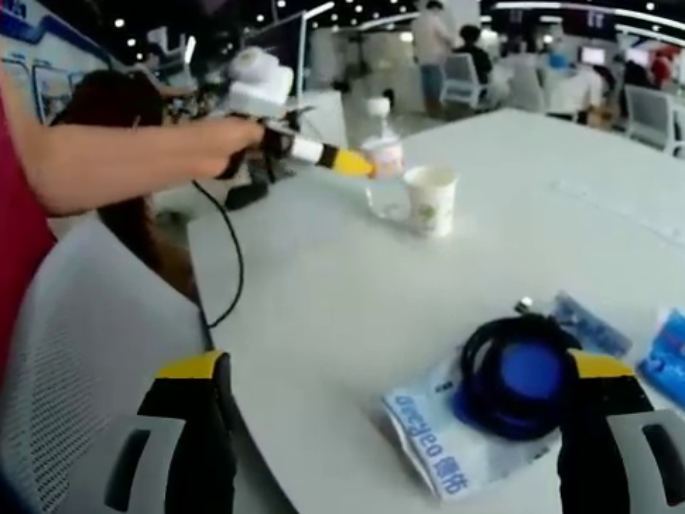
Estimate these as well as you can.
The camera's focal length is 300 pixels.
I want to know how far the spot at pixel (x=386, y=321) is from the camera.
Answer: 0.299 metres.
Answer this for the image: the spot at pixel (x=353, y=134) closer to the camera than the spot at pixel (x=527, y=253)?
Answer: Nope.
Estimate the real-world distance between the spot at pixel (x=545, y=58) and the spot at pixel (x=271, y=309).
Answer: 3.526 metres.
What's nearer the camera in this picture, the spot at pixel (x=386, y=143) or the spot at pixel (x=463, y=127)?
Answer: The spot at pixel (x=386, y=143).
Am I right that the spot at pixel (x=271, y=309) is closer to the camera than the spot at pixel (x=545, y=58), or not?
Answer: Yep.
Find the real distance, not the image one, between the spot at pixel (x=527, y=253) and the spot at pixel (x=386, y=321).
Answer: 0.201 metres.
